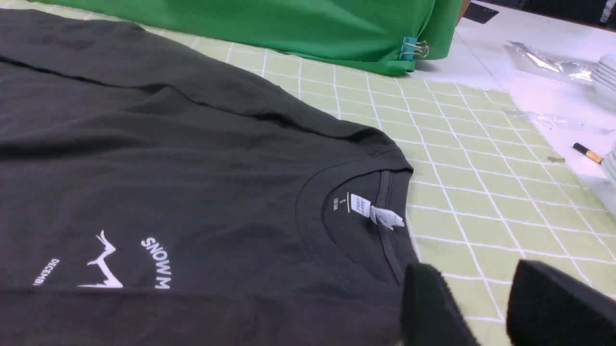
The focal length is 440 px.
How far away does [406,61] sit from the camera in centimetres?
63.0

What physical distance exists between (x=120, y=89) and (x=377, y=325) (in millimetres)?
347

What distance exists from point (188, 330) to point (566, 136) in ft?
1.796

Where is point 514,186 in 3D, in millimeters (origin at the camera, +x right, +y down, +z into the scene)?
(208, 6, 460)

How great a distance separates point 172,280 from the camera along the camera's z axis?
27.9 cm

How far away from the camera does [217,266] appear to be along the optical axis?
29.5cm

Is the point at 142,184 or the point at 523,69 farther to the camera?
the point at 523,69

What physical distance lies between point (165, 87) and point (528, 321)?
0.439 m

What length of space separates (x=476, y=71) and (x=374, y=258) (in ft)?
1.657

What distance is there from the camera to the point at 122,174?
34.9 cm

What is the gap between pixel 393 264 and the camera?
332 mm

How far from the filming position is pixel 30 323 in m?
0.233

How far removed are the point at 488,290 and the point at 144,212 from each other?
0.264 m

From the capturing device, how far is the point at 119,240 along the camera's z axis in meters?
0.296

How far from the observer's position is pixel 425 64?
0.701m

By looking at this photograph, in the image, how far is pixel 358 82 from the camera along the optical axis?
58.6 cm

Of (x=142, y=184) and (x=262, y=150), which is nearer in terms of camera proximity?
(x=142, y=184)

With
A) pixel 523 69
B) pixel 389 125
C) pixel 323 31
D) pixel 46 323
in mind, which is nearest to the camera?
pixel 46 323

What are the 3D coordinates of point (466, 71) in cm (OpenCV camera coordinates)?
(24.3, -17.8, 71.1)

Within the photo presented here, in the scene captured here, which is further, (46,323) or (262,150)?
(262,150)

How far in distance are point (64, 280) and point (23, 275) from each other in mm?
23

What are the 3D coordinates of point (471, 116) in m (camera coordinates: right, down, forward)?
(0.204, -0.086, 0.577)

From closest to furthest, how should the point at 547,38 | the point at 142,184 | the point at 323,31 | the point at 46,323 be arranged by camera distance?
the point at 46,323, the point at 142,184, the point at 323,31, the point at 547,38
